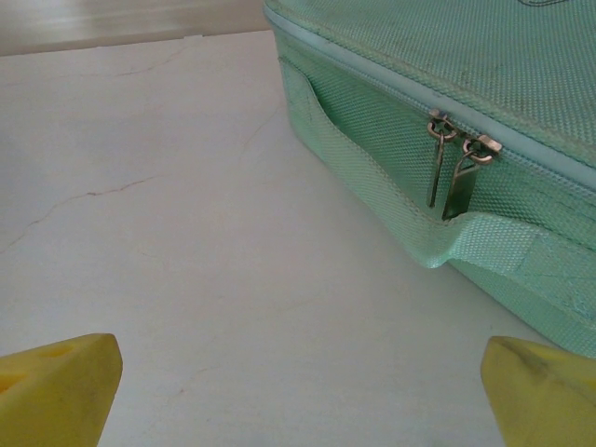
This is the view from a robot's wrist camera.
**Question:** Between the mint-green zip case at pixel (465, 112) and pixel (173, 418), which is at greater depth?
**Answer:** Pixel (173, 418).

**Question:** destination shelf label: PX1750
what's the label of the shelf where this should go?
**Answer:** it should go to the shelf labelled PX1750.

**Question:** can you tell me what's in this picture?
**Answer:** a mint-green fabric case with two metal zipper pulls sits on a pale, veined surface, with yellow gripper fingertips at the bottom corners.

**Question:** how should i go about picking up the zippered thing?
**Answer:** grip it firmly by its fabric side and avoid tugging on the zipper pulls.

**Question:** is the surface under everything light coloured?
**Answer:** yes, it's pale

